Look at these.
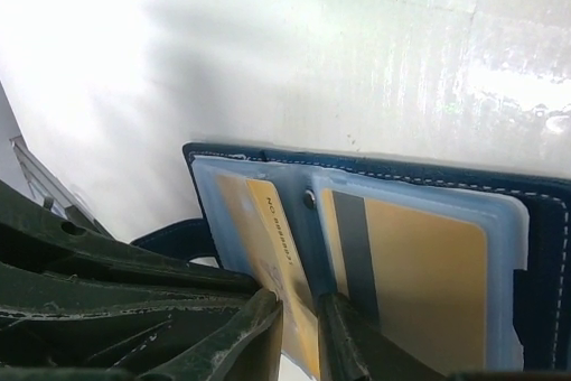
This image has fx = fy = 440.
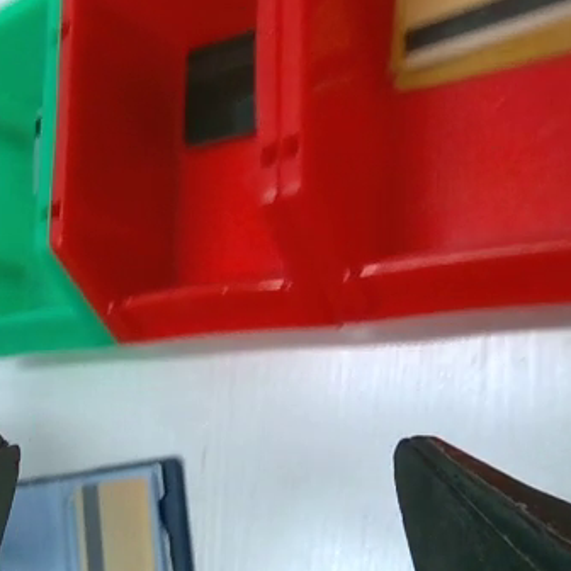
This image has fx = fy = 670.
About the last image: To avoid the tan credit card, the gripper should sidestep right.
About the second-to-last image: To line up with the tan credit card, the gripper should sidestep right.
